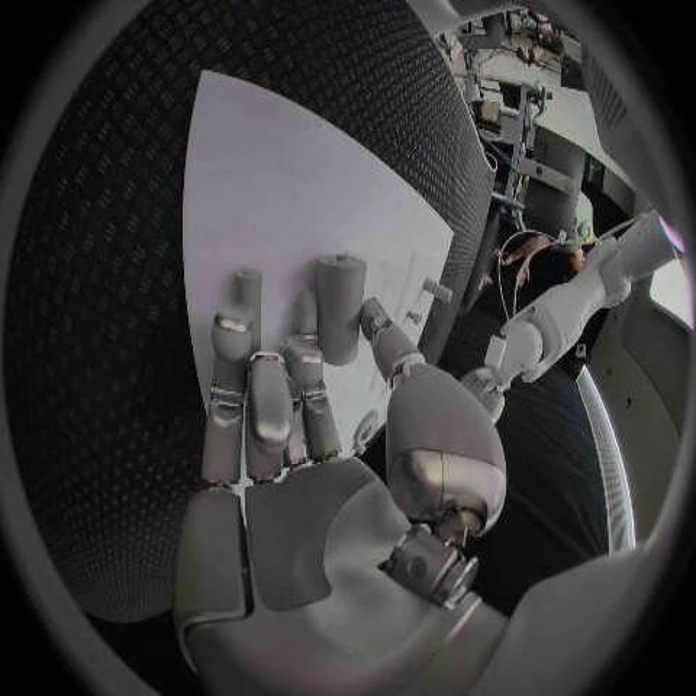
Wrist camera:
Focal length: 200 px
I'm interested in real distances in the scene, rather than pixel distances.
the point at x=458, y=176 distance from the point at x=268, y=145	30.3 centimetres.
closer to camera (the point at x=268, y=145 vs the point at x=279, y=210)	The point at x=268, y=145.
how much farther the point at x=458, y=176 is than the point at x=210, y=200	16.2 centimetres.
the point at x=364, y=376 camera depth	24.7 centimetres.
